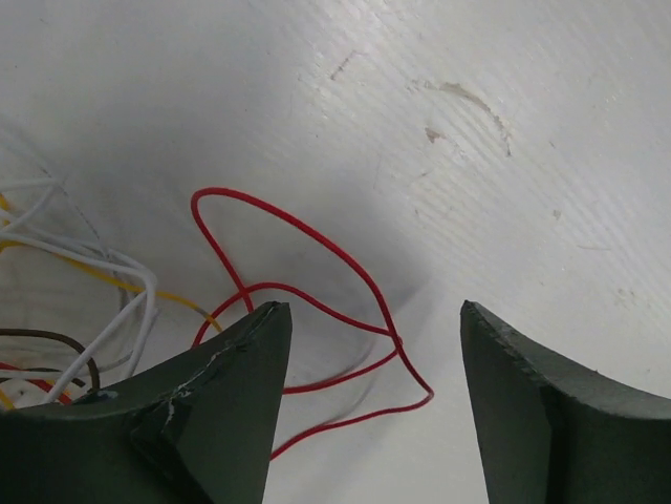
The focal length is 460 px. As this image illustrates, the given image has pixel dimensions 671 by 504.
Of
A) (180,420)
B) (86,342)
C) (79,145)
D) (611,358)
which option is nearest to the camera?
(180,420)

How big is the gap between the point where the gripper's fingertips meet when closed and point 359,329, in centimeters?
3.1

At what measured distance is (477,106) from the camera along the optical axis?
0.152 metres

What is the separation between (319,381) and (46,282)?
10.1cm

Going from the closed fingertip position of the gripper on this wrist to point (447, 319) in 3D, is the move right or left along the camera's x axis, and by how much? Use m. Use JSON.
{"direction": "right", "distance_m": 0.032}

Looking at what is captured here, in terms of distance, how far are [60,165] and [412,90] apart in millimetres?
111

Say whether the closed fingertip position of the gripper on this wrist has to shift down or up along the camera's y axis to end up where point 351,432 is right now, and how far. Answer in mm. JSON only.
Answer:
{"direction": "down", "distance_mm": 58}

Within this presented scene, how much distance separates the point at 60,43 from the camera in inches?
5.20

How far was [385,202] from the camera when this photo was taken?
160mm

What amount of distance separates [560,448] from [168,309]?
13.7 centimetres

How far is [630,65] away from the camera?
0.503 feet

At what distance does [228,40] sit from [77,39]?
0.040 metres

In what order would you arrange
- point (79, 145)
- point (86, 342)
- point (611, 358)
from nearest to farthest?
point (79, 145), point (86, 342), point (611, 358)

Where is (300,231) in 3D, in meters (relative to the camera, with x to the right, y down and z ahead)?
(-0.012, -0.007, 0.160)

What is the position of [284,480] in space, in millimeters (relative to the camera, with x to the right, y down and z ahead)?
(-22, 100, 200)

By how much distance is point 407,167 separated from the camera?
0.157 m

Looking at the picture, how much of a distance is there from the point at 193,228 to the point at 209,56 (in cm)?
5.4

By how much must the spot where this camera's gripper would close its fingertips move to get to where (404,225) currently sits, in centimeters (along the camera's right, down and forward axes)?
(1.2, -3.0, 1.6)

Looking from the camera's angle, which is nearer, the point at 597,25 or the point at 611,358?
the point at 597,25

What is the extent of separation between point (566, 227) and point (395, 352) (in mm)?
86

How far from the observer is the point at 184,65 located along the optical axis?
0.137 m

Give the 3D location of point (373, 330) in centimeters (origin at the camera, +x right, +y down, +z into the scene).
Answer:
(1.6, 3.1, 17.9)

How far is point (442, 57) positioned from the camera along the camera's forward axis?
14.5 cm

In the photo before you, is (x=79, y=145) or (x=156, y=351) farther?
(x=156, y=351)

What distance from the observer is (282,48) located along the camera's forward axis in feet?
0.456

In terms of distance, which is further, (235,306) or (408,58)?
(235,306)

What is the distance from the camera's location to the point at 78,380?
16.9 cm
